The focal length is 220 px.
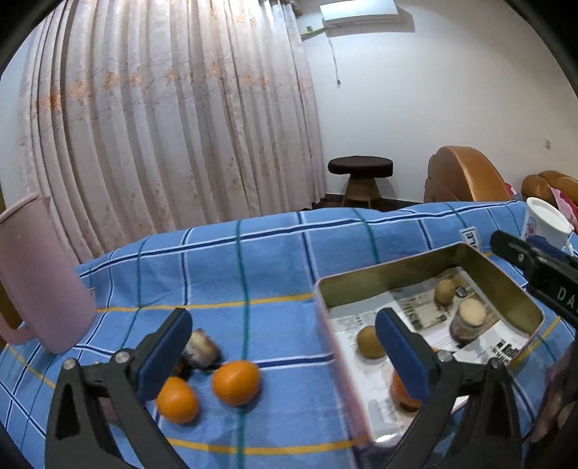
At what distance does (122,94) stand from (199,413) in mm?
1114

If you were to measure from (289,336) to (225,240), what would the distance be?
13.9 centimetres

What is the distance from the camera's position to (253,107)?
4.336ft

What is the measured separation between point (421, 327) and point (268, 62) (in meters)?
1.99

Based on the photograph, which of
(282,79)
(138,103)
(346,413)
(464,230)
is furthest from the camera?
(282,79)

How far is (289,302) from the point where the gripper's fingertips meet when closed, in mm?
107

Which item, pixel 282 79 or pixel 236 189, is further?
pixel 282 79

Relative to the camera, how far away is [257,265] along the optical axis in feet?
0.83

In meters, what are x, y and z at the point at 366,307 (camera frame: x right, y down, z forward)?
(0.086, 0.062, 0.208)

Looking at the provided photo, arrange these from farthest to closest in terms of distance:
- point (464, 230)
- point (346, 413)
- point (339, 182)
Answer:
point (339, 182)
point (464, 230)
point (346, 413)

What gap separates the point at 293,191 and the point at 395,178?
1168 millimetres

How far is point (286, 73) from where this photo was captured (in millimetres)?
1536

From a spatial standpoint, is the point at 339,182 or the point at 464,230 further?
the point at 339,182

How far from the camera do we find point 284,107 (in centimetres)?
163.7

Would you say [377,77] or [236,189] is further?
[377,77]

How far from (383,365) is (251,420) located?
114mm

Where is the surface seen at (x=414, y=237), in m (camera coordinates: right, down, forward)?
(0.161, -0.011, 0.235)

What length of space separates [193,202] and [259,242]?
95.7 centimetres

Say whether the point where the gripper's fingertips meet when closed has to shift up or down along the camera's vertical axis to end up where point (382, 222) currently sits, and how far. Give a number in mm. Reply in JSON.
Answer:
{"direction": "up", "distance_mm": 65}

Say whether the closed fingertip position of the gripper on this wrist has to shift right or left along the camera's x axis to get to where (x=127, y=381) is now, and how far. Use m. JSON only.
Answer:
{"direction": "left", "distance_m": 0.050}

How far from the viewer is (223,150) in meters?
1.14

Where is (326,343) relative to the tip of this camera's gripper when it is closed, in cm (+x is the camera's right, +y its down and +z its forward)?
(3.9, 5.1, 5.0)

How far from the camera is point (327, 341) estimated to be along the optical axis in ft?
0.55

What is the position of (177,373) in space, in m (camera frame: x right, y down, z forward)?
(-0.091, 0.110, 0.153)

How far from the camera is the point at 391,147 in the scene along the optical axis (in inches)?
76.76

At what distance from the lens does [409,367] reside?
0.07 m

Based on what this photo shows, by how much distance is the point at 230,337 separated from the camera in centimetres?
20.3
